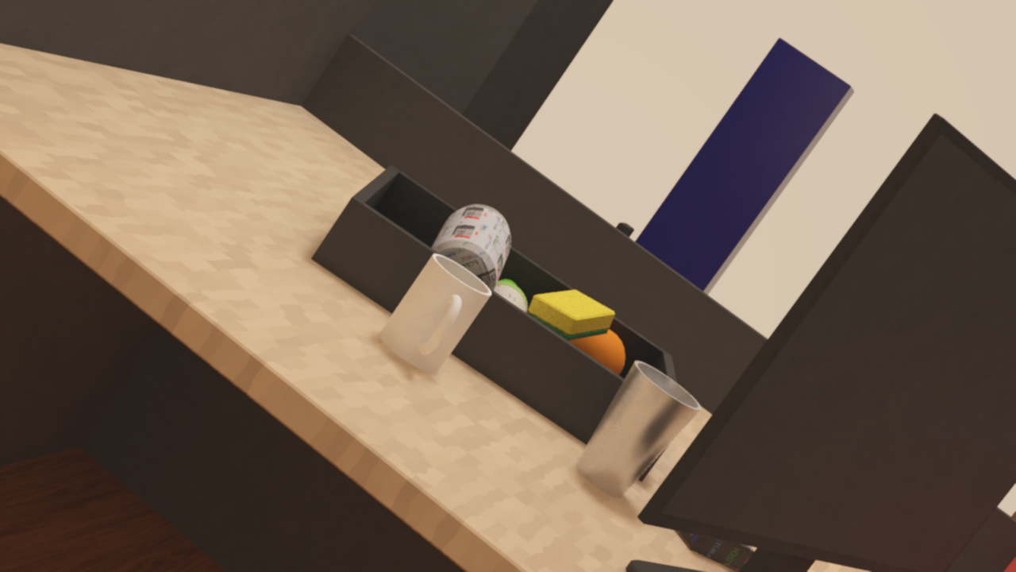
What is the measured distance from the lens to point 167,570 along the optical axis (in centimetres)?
222.3

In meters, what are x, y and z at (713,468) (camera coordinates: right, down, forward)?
(0.145, 0.129, 1.114)

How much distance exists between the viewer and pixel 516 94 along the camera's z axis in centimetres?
315.8

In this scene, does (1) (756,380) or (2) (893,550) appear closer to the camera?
(1) (756,380)

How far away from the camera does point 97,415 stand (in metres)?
2.369

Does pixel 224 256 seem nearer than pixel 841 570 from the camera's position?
Yes

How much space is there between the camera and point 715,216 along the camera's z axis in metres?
4.731

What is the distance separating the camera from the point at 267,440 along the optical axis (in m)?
2.308

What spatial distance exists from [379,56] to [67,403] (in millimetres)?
667

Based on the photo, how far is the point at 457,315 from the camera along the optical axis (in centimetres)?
144.7

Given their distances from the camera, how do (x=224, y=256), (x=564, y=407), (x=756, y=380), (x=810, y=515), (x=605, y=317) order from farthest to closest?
(x=605, y=317)
(x=564, y=407)
(x=224, y=256)
(x=810, y=515)
(x=756, y=380)

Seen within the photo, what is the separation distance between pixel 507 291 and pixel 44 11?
554mm

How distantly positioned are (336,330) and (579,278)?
81.3 cm

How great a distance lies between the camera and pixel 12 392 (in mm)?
2081

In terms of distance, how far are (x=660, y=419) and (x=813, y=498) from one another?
0.754ft

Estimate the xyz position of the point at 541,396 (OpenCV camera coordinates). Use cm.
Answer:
(3.4, 11.1, 157.7)

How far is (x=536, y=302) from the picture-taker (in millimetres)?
1681
